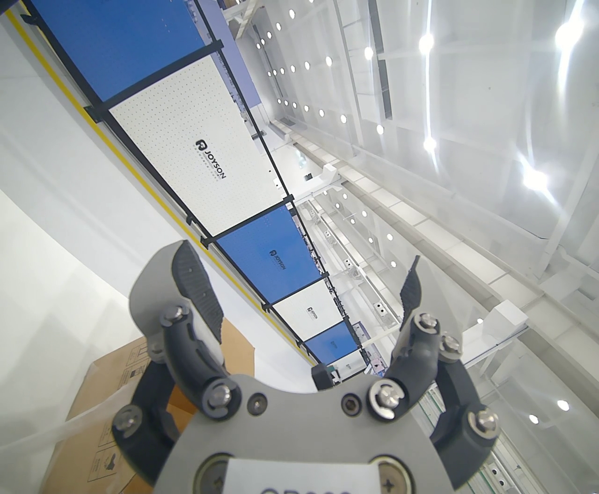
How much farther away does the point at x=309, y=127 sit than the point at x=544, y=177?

10.40 meters

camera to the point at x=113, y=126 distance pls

1.75 meters

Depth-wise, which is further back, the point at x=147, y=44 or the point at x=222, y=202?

the point at x=222, y=202

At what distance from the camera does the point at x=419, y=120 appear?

9.16 meters

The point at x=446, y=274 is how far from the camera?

9.03 meters

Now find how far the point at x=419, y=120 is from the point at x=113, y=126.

10.66 meters

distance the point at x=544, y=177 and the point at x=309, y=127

14.13 meters

